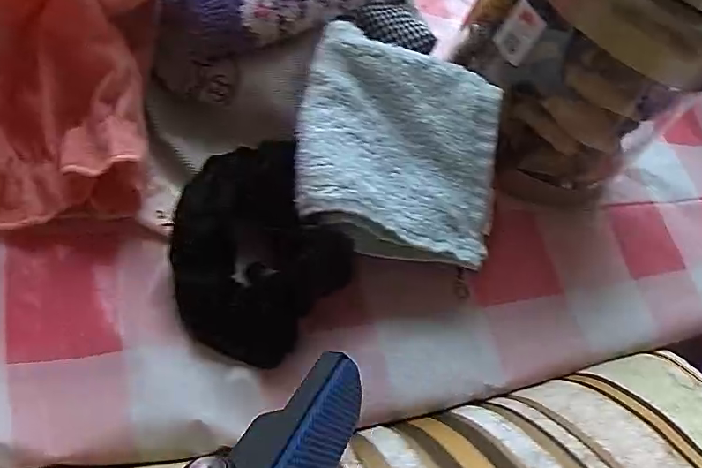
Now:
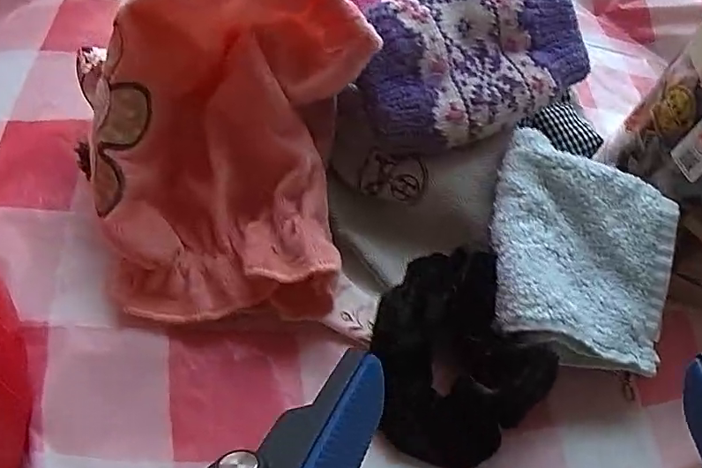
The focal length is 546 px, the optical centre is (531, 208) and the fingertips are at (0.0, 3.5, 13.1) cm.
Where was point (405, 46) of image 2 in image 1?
out of view
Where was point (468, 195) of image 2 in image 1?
[280, 91]
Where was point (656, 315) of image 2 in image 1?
[482, 205]
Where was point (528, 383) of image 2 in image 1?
[312, 264]
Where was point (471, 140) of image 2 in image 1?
[282, 37]
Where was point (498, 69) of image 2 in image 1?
out of view
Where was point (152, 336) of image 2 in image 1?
out of view
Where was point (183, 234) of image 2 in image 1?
[18, 146]
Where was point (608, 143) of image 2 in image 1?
[444, 42]
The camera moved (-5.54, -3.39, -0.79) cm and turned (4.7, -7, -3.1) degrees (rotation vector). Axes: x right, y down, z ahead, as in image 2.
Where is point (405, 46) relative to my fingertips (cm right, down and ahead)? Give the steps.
Match in image 1: out of view, so can't triangulate
Estimated depth ≈ 22.8 cm
Right of the camera ≈ -5.6 cm
Down from the camera ≈ -7.1 cm
Offset = (right, down, depth) - fingertips = (-5.6, -7.1, 22.8) - (0.0, 3.5, 13.1) = (-5.6, -10.6, 9.7) cm
Would closing now pinch that exact spot? no
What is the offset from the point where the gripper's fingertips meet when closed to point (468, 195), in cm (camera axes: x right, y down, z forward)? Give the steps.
Match in image 1: (280, 91)
Lens distortion: too large to triangulate
Estimated depth ≈ 25.3 cm
Right of the camera = (x - centre x) * depth / focal length = (468 - 531) * 25.3 / 546 = -2.9 cm
Down from the camera = (y - centre y) * depth / focal length = (195 - 208) * 25.3 / 546 = -0.6 cm
Offset = (right, down, depth) - fingertips = (-2.9, -0.6, 25.3) - (0.0, 3.5, 13.1) = (-2.9, -4.1, 12.2) cm
Would closing now pinch that exact spot? no
